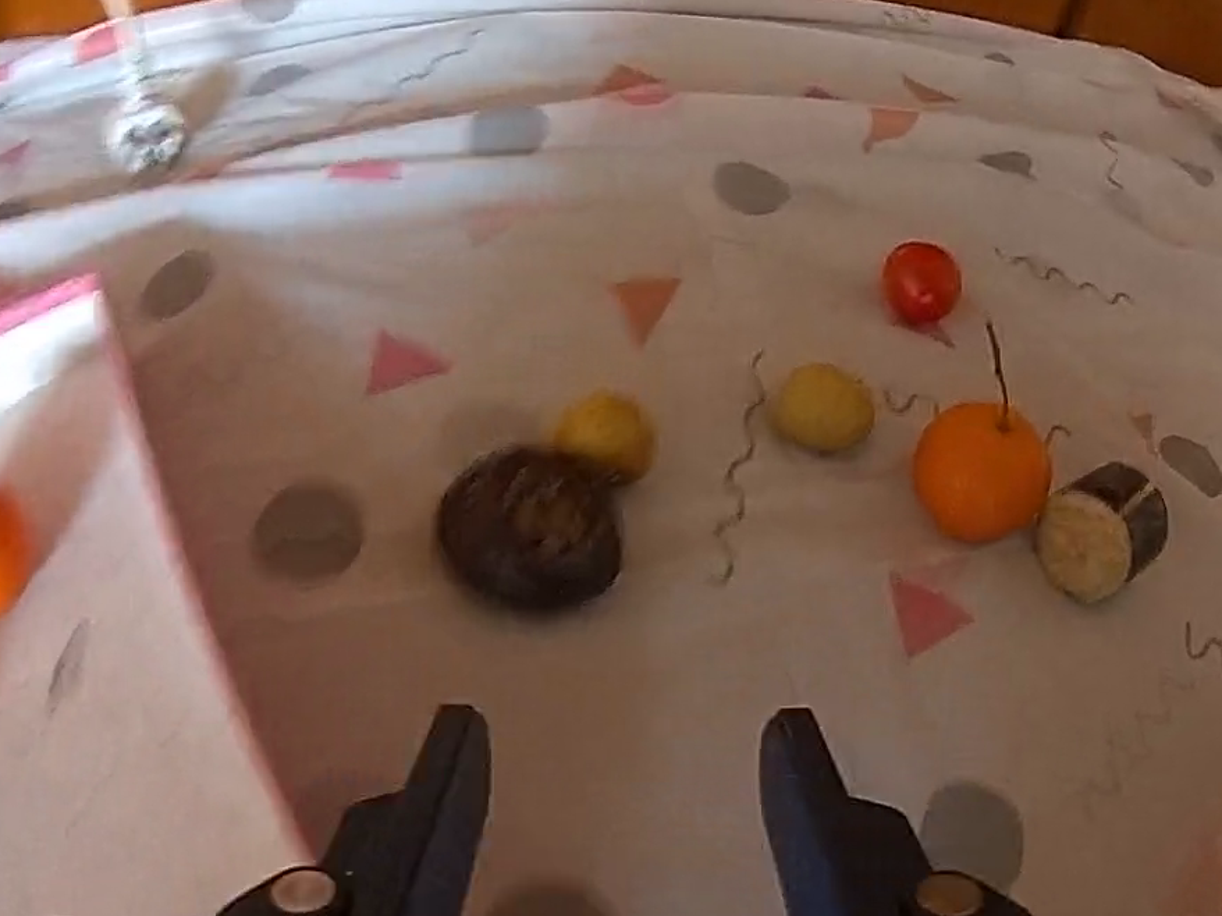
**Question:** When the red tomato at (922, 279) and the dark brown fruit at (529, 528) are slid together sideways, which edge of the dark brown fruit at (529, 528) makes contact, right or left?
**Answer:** Right.

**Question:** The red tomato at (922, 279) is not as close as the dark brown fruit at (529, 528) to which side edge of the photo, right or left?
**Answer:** Left.

